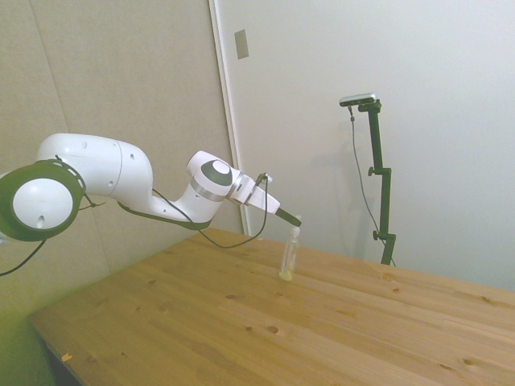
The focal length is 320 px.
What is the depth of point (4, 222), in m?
0.404
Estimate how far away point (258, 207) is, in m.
0.800
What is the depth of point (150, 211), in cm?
68.2
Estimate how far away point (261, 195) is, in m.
0.801
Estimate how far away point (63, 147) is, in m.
0.501
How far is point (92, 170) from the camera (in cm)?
52.7
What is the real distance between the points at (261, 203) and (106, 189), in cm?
36.6
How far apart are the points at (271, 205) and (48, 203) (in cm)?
49.2
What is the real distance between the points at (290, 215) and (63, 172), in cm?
58.6
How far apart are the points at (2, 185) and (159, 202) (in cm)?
33.5
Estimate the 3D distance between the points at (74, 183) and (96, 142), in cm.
10.4
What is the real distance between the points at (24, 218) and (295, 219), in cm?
64.3
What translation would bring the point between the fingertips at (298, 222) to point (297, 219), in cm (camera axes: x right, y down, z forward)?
-0.4, -0.8, -1.0
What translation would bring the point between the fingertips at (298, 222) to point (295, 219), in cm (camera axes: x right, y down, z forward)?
-0.8, -0.8, -1.1
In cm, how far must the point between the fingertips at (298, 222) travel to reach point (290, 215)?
3.5
